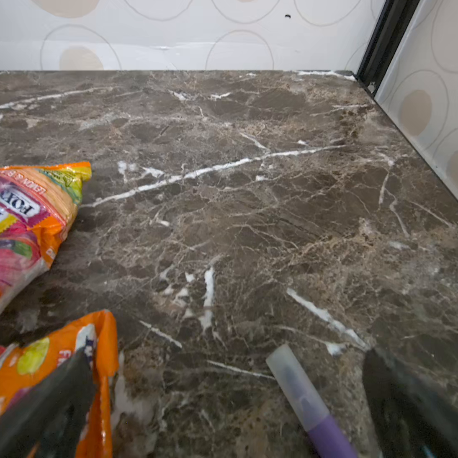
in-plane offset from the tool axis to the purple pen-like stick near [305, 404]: 4 cm to the right, 6 cm down.
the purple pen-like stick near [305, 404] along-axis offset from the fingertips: 2 cm.
